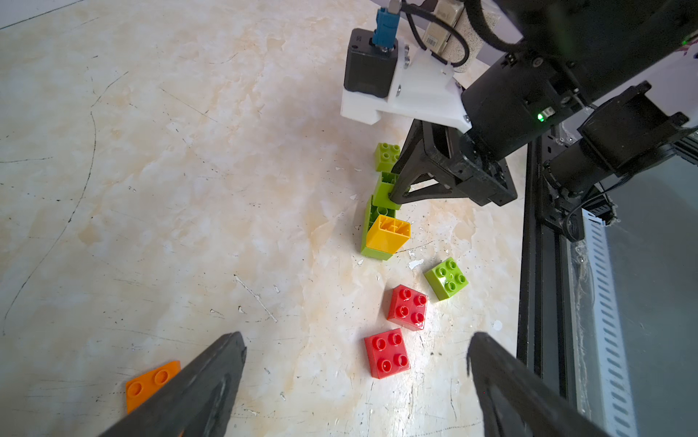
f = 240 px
If the lime brick near (446,278) and the orange brick near (153,380) swapped places, would the lime brick near (446,278) end up farther right in the picture?
No.
If you trim the photo inward from its left edge, which gets cut off first, the lime brick near (446,278) or the orange brick near (153,380)?
The orange brick.
Is `depth(the lime brick near (446,278)) - depth(the orange brick near (153,380))` positive or negative?
Positive.
If detections are sorted by top-left-origin y in descending order, which comes first, the orange brick near (153,380) or the lime brick near (446,278)?
The orange brick.
